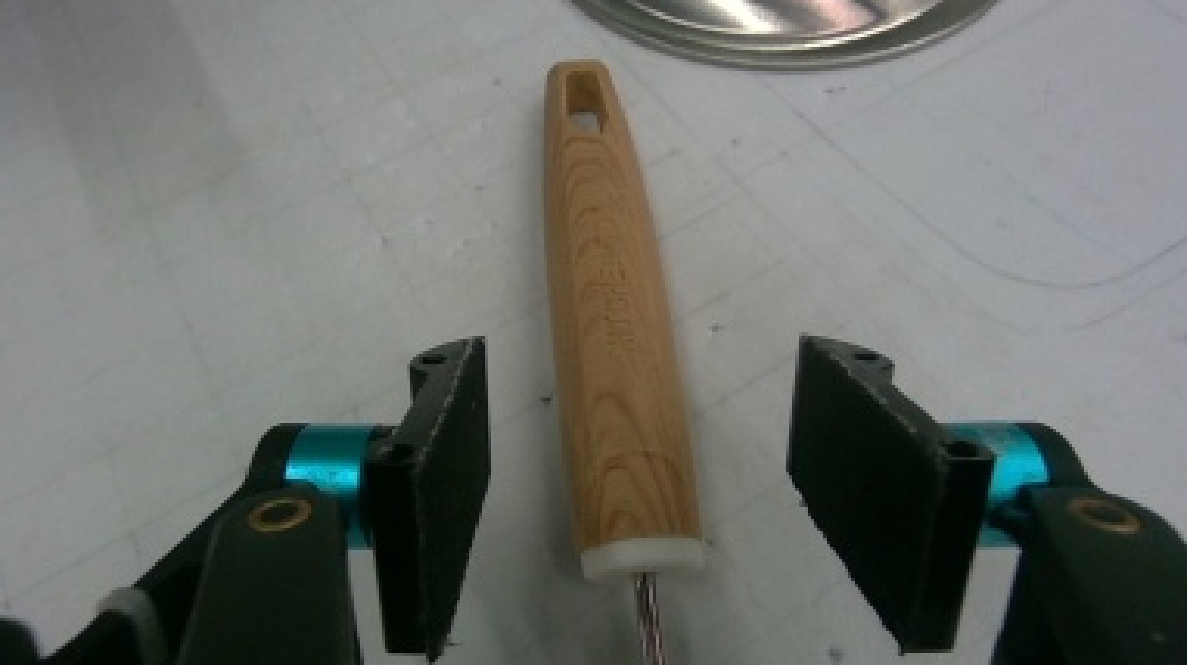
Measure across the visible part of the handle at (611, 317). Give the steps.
True size ≈ 2.1 cm
Edges: (555, 325), (666, 310)
Apparent size = √((666 - 555)² + (325 - 310)²) = 112 px
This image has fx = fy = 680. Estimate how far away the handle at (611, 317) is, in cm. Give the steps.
Distance = focal length · true size / apparent size = 680 · 2.1 / 112 = 12.8 cm
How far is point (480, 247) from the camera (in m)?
0.156
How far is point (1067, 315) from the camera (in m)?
0.140
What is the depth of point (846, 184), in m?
0.158
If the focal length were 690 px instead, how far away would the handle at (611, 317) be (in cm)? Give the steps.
Distance = focal length · true size / apparent size = 690 · 2.1 / 112 = 12.9 cm
